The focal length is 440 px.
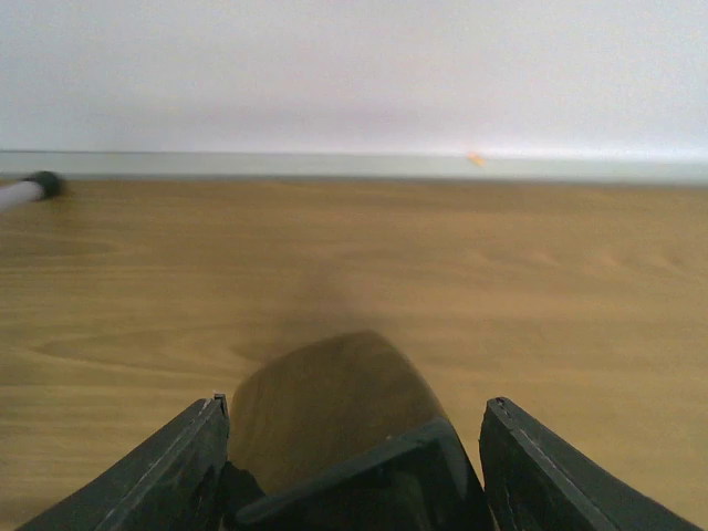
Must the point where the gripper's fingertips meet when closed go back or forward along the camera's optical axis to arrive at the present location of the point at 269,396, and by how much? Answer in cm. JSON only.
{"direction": "forward", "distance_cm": 15.7}

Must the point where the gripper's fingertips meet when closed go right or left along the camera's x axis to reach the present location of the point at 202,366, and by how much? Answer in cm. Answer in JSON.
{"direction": "left", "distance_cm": 9.4}

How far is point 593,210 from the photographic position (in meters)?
0.31

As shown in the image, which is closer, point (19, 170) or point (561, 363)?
point (561, 363)

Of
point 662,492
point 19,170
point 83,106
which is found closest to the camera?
point 662,492

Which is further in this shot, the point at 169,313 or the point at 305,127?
the point at 305,127

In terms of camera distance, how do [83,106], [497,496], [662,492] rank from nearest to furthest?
[497,496] < [662,492] < [83,106]

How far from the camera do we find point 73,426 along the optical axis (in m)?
0.26

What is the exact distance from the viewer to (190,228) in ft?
1.00

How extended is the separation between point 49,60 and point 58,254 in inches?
4.90

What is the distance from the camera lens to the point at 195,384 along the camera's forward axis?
0.27 meters

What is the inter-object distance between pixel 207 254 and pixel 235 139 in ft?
0.29

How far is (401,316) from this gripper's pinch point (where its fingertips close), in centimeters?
18.9

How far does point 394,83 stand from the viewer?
272 mm

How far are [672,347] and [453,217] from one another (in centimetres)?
16.3

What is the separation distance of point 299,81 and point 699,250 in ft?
0.98

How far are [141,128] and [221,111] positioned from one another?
0.205ft

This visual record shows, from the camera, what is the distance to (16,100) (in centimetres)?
28.5

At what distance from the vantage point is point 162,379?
26.6cm

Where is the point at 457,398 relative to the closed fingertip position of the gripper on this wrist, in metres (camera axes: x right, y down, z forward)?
(0.063, 0.044, 0.167)

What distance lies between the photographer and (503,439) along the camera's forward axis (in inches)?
2.85

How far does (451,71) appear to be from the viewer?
26.2 cm

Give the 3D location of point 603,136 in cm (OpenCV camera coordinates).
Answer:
(18.4, -9.8, 31.5)

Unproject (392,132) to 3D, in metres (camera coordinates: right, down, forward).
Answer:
(0.028, -0.099, 0.310)

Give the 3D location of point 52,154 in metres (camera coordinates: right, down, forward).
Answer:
(-0.224, -0.087, 0.321)

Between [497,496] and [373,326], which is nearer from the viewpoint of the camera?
[497,496]

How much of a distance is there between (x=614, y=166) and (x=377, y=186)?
18.5 cm
